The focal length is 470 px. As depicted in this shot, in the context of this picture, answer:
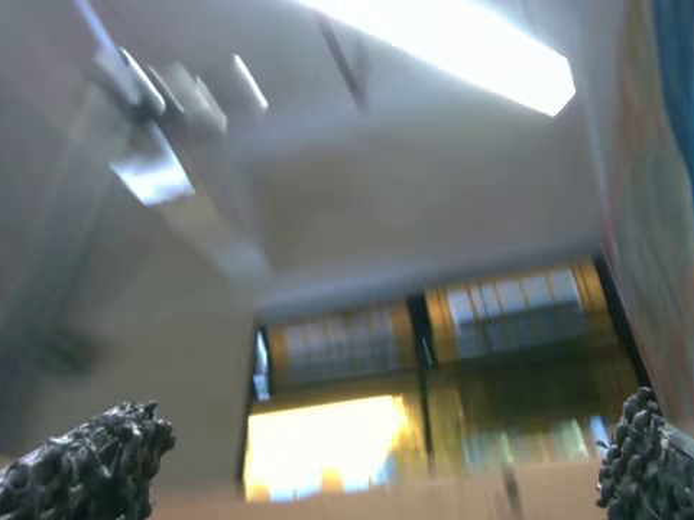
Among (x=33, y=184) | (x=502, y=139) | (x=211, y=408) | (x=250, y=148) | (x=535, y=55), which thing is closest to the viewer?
(x=535, y=55)

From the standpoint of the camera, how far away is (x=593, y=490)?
0.78 metres

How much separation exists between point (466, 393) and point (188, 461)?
191.9cm

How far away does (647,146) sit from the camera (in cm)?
170.6

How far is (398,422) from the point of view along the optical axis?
304.3 centimetres

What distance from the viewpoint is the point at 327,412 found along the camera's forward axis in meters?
3.25

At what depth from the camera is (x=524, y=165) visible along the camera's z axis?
8.645ft

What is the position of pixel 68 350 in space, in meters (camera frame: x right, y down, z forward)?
(-2.239, 0.730, 3.981)

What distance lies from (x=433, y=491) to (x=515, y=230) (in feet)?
7.87

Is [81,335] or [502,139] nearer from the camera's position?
[502,139]

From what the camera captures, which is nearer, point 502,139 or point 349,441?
point 502,139

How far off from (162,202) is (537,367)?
8.470 ft

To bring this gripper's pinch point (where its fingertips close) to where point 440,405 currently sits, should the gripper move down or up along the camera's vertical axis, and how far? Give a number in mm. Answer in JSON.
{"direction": "down", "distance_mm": 904}

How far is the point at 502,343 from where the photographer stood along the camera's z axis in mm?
3008

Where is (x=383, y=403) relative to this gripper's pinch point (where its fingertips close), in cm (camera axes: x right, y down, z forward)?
(24.4, 93.0, 304.7)

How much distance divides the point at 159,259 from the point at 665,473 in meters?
3.96

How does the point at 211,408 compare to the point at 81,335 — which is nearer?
the point at 211,408

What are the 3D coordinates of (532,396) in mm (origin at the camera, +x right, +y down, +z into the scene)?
(1142, 839, 2792)

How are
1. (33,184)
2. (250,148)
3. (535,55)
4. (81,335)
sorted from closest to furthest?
(535,55) → (250,148) → (33,184) → (81,335)

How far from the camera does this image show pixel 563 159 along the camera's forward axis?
258.4 cm

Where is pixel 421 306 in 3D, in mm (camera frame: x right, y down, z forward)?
(539, 336, 3343)

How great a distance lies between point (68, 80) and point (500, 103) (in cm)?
208.4

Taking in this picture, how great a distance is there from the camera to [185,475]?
322.3cm

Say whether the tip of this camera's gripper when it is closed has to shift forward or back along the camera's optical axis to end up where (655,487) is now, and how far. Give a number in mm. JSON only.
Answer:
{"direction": "back", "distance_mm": 18}

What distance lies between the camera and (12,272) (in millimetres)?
3359

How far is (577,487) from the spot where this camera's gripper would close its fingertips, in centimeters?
88.5

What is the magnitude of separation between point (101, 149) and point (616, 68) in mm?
2516
